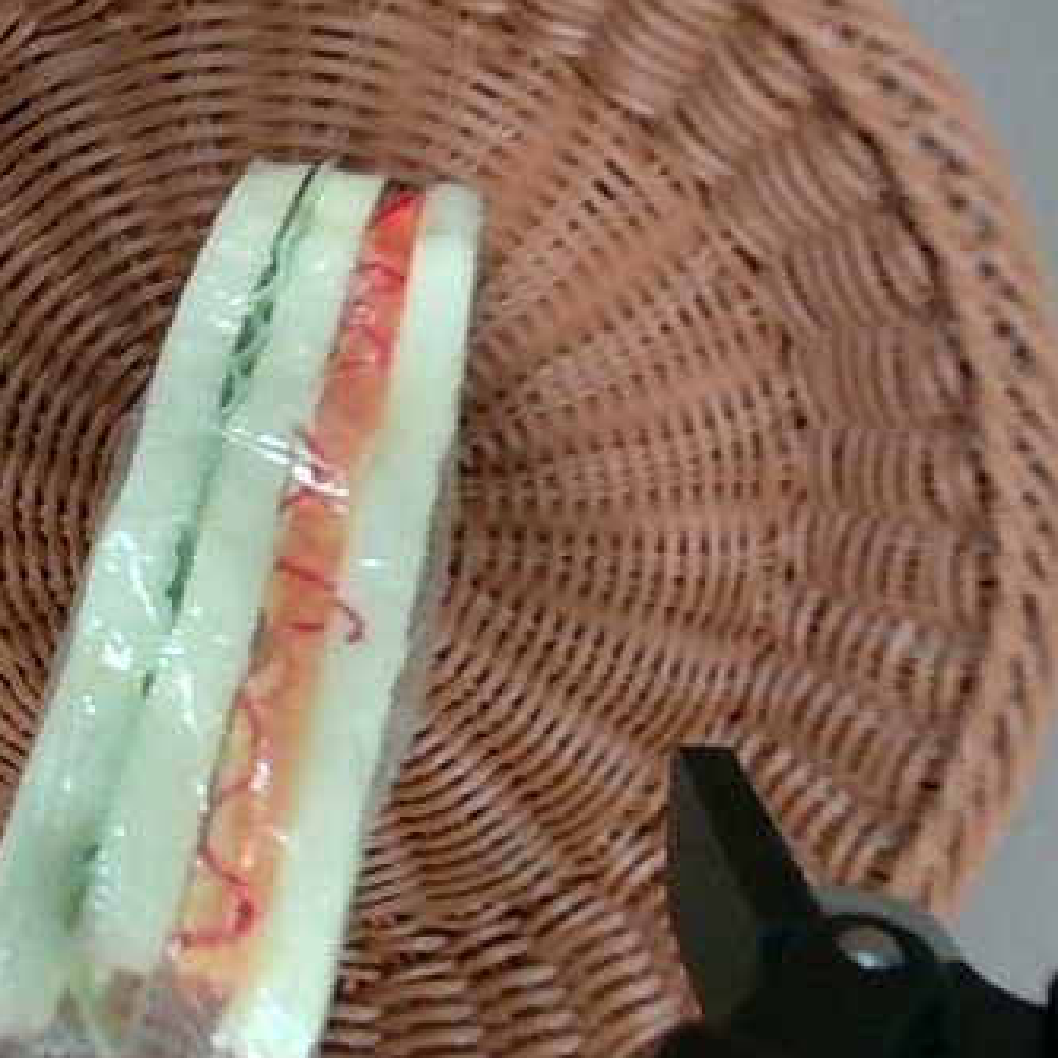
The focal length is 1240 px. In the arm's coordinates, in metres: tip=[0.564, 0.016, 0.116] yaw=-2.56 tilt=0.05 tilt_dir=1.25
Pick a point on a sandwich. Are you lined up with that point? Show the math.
Sandwich: at (249, 643)
Spot straight below the gripper: (329, 705)
Offset right in the image ≈ -0.012 m
Offset up in the image ≈ 0.008 m
Image right, in the arm's axes = (cos(yaw), sin(yaw)) = (cos(-2.56), sin(-2.56)) = (-0.836, -0.549)
Image up, in the arm's axes = (-sin(yaw), cos(yaw)) = (0.549, -0.836)
Move = offset right × image right + offset up × image up = -0.012 × (-0.836, -0.549) + 0.008 × (0.549, -0.836) = (0.014, 0.000) m
New position = tip + move = (0.564, 0.016) + (0.014, 0.000) = (0.578, 0.016) m
Length of the move = √(0.014² + 0.000²) = 0.014 m
Lined up (within 0.02 m)? 0.014 < 0.02, so yes
